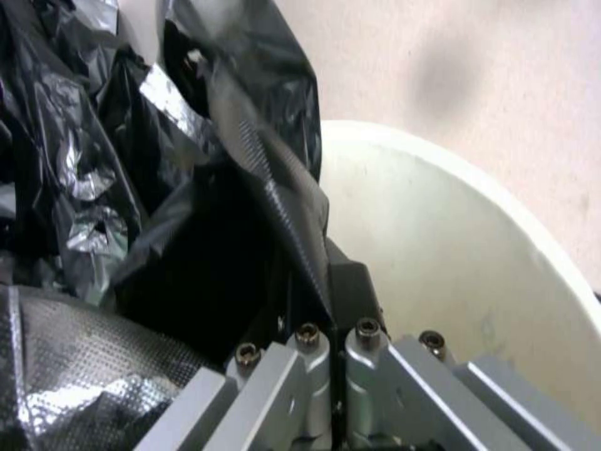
Q: Tell me the distance between the camera and the point at 469,27.
A: approximately 0.317 m
Q: Which one is closer up, the point at 512,212 or the point at 96,153?
A: the point at 512,212
Q: Report the depth value at the point at 549,77.
A: approximately 0.310 m
